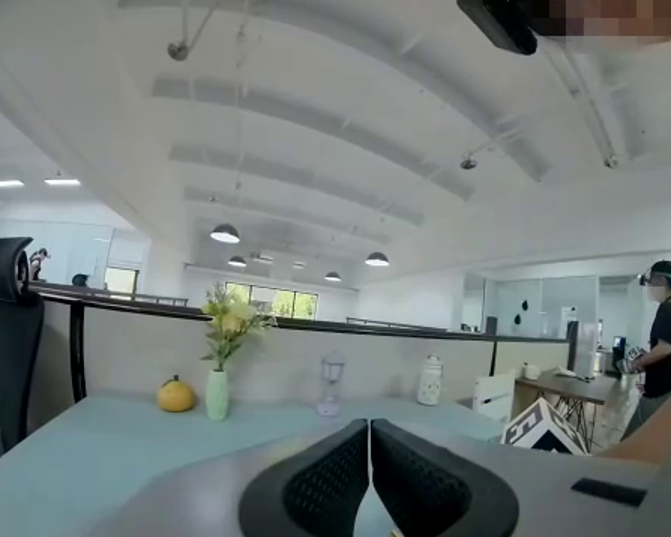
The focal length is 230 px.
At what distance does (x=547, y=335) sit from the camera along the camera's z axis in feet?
9.958

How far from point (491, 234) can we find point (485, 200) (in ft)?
2.427

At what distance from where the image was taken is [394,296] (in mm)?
5549

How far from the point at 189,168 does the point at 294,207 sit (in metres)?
2.356

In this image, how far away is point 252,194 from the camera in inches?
189.70

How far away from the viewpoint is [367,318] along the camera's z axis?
19.685 ft

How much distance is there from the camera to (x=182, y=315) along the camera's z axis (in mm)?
593

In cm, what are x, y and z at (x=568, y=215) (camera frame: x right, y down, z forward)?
(341.1, -97.5, 240.8)

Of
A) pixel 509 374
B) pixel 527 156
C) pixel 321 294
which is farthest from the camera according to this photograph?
pixel 321 294

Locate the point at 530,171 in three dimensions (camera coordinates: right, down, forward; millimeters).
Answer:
(2914, -1639, 2709)

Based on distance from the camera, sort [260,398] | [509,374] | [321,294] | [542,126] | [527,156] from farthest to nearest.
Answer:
[321,294]
[527,156]
[542,126]
[509,374]
[260,398]

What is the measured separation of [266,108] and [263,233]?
11.825 ft

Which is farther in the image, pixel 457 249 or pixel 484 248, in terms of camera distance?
pixel 457 249

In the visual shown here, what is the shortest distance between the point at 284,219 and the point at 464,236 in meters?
3.926

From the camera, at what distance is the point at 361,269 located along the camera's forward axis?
6513 millimetres

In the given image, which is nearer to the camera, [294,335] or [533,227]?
[294,335]

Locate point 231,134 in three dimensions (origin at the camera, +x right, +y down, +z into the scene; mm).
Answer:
(-1622, -2113, 3280)

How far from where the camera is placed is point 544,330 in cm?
310.6

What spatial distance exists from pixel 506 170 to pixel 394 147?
183.6 centimetres

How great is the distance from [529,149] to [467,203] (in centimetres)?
173.6

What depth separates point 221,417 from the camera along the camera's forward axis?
1.515 feet

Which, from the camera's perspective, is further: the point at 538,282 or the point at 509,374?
the point at 538,282

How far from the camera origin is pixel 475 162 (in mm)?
2205
